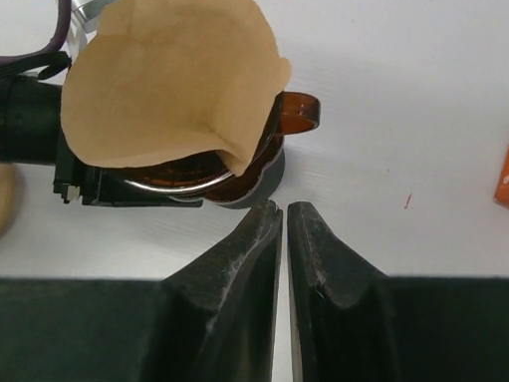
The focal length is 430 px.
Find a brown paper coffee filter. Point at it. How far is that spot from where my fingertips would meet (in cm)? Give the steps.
Where the fingertips would meet: at (283, 205), depth ~ 14.9 cm
Brown paper coffee filter: at (177, 77), depth ~ 19.9 cm
Ahead = object depth - fingertip depth = 19.9 - 14.9 = 5.0 cm
Right of the fingertips ~ -5.0 cm
Down from the fingertips ~ -5.3 cm
Distance = sqrt(ahead**2 + right**2 + down**2) = sqrt(5.0**2 + (-5.0)**2 + (-5.3)**2) = 8.8 cm
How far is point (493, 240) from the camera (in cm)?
39.6
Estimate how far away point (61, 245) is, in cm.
41.3
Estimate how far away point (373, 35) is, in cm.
44.5
